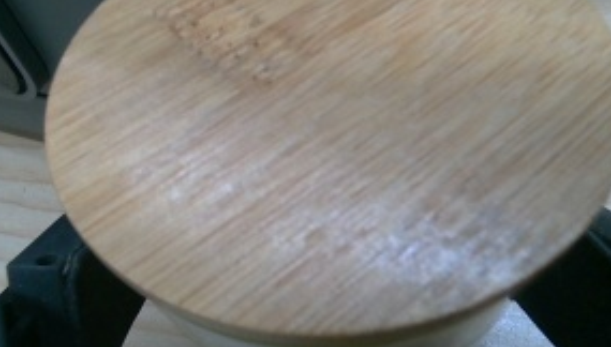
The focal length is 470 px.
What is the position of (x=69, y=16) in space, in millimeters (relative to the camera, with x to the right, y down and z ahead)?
(-49, -33, 94)

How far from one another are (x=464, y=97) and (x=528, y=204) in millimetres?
14

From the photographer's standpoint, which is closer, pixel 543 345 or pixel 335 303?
pixel 335 303

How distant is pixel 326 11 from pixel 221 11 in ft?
0.046

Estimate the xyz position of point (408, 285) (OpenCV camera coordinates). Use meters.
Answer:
(0.009, 0.010, 0.041)

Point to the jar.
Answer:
(337,125)

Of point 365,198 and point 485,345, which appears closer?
point 365,198

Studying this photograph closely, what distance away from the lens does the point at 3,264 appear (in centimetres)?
14.3

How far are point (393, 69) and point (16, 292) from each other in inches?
2.22

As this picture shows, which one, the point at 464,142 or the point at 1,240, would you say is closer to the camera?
the point at 464,142

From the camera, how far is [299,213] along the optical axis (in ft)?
0.147

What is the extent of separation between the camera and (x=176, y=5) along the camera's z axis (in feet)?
0.207

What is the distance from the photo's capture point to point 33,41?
105 mm

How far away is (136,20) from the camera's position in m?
0.062

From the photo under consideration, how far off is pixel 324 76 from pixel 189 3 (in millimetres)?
24

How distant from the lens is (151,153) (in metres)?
0.050

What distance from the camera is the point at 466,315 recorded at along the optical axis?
0.040m

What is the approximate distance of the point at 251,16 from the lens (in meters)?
0.061
